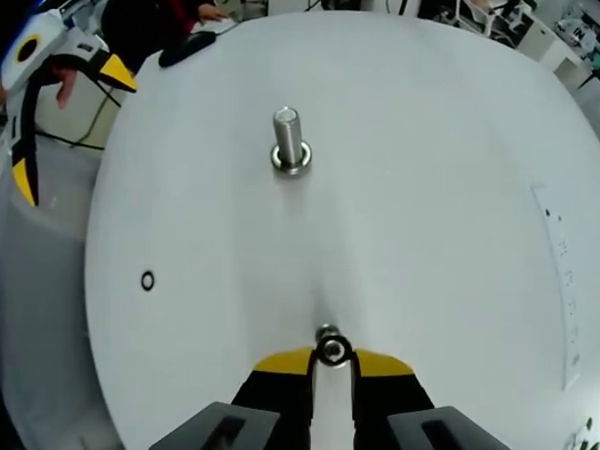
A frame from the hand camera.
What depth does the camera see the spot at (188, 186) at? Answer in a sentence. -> The camera is separated from the spot at (188, 186) by 22.2 cm.
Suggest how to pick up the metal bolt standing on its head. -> Close the gripper around its upright shaft and lift straight up.
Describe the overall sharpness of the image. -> Slightly soft and blurry
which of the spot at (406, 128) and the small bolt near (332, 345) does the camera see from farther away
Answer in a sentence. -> Checking the spot at (406, 128) against the small bolt near (332, 345), the farther from the camera turns out to be the spot at (406, 128).
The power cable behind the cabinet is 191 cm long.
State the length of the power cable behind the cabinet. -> 191 cm
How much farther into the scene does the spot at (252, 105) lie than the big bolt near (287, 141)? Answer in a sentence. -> The front-to-back separation from the big bolt near (287, 141) back to the spot at (252, 105) is 7.7 cm.
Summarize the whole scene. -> A gripper with black and yellow fingers reaches over a pale table that holds a few metal bolts and dark rings. Another black and yellow gripper is at the upper left, with a person's hand nearby. Cluttered work areas are visible in the background.
